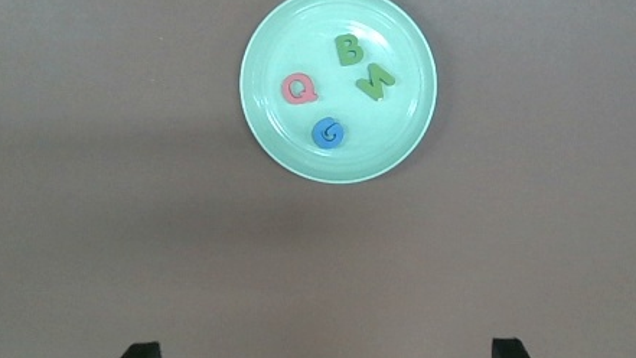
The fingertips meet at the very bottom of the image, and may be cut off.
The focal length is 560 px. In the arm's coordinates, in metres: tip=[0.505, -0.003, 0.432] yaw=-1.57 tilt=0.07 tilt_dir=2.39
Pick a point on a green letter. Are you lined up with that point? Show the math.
Green letter: pixel (381, 78)
Where the gripper would land: (369, 134)
Gap right in the image ≈ 0.013 m
Gap up in the image ≈ 0.058 m
Image right, in the arm's axes = (cos(yaw), sin(yaw)) = (cos(-1.57), sin(-1.57)) = (0.001, -1.000)
Image up, in the arm's axes = (-sin(yaw), cos(yaw)) = (1.000, 0.001)
Move = gap right × image right + gap up × image up = 0.013 × (0.001, -1.000) + 0.058 × (1.000, 0.001) = (0.058, -0.013) m
New position = tip + move = (0.505, -0.003) + (0.058, -0.013) = (0.563, -0.016) m
Distance to move = √(0.058² + (-0.013)²) = 0.059 m
Lined up (within 0.02 m)? 0.059 ≥ 0.02, so no
